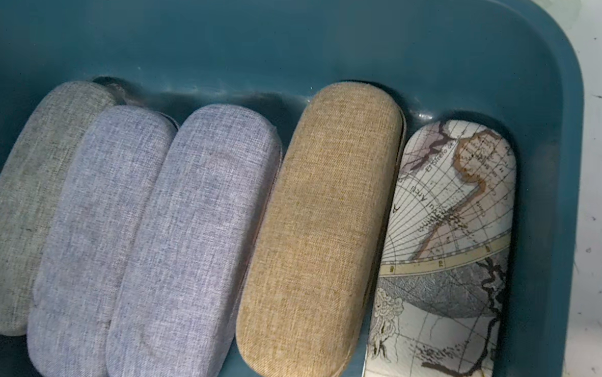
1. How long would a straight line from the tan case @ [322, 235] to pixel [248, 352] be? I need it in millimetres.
65
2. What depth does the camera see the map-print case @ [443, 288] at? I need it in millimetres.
147
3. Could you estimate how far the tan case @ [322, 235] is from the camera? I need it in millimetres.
173
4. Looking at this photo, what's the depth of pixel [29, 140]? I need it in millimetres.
272
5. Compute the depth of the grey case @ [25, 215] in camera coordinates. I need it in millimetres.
253
